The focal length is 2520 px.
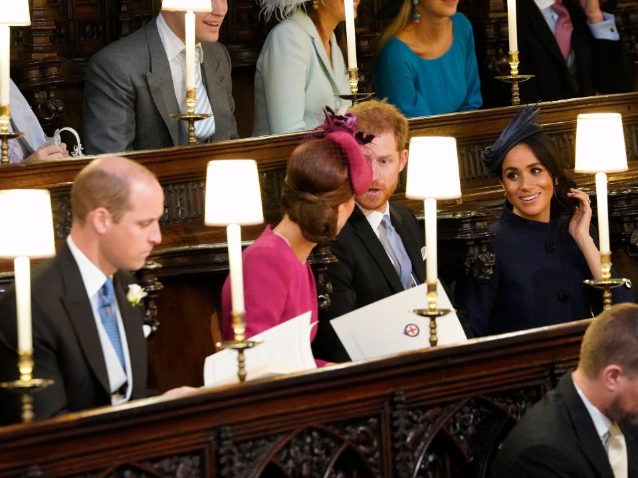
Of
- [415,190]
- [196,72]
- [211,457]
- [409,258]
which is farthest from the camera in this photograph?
[196,72]

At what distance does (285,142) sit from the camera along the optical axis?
8984 millimetres

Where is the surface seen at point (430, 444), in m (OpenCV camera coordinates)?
(0.30, 0.55, 6.69)

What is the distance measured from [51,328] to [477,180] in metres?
4.17

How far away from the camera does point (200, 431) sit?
5863mm

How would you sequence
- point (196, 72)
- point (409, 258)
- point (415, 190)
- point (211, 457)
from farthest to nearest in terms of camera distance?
point (196, 72), point (409, 258), point (415, 190), point (211, 457)

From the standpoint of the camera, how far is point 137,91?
976 centimetres

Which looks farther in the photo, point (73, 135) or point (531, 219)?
point (73, 135)

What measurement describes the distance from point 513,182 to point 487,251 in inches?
10.6

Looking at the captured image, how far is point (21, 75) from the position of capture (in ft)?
37.6

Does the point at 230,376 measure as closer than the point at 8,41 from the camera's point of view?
Yes

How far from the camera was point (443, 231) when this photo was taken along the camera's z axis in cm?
934

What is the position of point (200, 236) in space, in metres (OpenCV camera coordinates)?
(-0.41, -0.01, 8.66)

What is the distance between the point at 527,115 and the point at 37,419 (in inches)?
141

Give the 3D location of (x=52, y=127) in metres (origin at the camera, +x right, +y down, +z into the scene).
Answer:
(-1.24, -0.52, 11.74)

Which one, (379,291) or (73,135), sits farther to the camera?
(73,135)

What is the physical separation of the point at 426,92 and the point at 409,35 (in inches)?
14.5

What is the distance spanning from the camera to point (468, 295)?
905 cm

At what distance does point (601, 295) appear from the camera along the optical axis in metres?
9.07

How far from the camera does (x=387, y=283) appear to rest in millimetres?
8297

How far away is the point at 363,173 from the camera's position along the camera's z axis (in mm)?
7414

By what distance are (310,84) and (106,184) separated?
4654 mm

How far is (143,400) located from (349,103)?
5.79 metres
